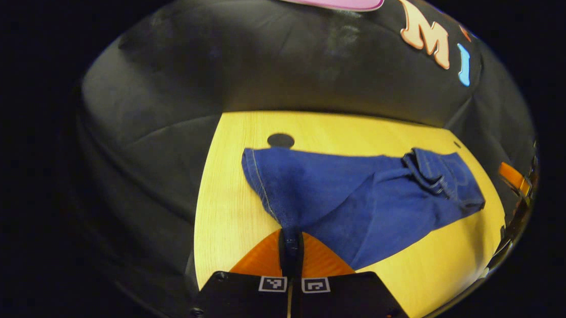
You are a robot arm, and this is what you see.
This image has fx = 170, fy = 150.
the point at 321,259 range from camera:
88 millimetres
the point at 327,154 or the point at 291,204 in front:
The point at 291,204
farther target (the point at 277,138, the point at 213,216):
The point at 277,138
